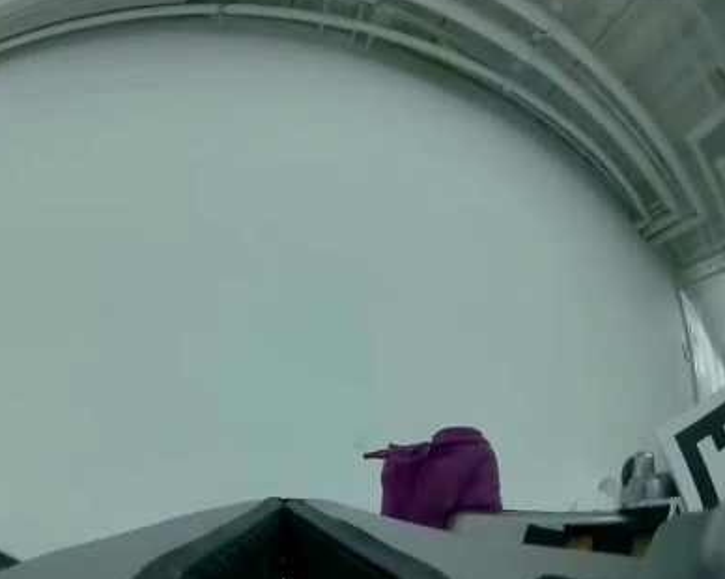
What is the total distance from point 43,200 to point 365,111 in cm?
99.5

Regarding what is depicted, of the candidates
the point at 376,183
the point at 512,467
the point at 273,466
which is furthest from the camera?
the point at 376,183

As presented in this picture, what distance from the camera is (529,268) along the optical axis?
0.905 meters

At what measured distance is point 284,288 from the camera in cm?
54.1

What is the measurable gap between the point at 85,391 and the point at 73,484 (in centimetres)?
16.8

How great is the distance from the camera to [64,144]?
514 millimetres

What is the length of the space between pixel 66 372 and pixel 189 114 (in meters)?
0.769

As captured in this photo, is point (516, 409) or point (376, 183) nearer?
point (516, 409)

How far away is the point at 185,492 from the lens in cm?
30.6

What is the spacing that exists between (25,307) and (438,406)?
0.878 m

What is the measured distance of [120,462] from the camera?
0.281 m

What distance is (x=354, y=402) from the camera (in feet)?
1.607

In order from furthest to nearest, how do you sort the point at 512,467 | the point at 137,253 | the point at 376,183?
1. the point at 376,183
2. the point at 512,467
3. the point at 137,253

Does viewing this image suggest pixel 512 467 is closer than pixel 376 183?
Yes

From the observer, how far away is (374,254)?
0.663 meters

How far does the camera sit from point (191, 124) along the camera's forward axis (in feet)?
2.227

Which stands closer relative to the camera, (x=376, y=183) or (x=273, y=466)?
(x=273, y=466)

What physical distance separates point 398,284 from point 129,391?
57.9 centimetres

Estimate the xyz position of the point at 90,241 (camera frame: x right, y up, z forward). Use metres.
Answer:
(-0.547, 0.139, 0.430)

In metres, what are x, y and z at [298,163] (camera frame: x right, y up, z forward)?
(-0.151, 0.330, 0.720)

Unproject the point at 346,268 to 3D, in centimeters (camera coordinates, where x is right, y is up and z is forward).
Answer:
(-3.3, 4.6, 61.7)

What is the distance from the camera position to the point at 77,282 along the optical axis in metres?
0.382

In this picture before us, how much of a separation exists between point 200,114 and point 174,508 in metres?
0.984
